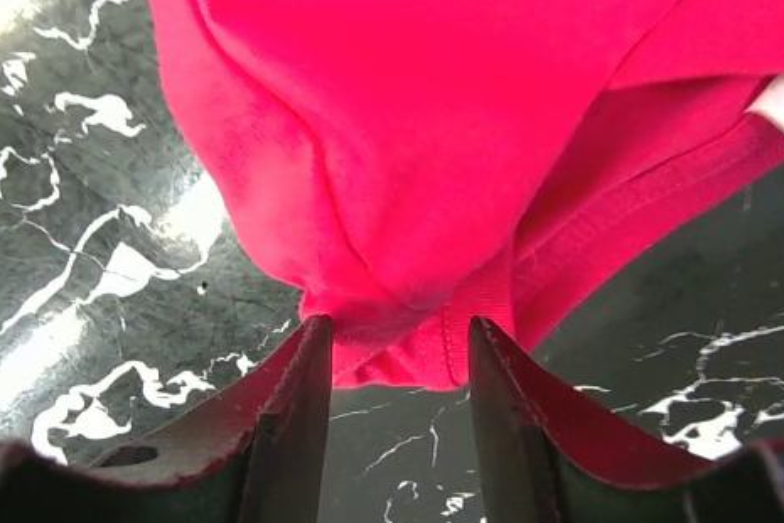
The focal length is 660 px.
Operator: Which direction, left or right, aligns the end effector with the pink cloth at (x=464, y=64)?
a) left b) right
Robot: b) right
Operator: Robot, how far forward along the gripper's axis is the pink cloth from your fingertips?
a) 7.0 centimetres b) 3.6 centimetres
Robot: b) 3.6 centimetres
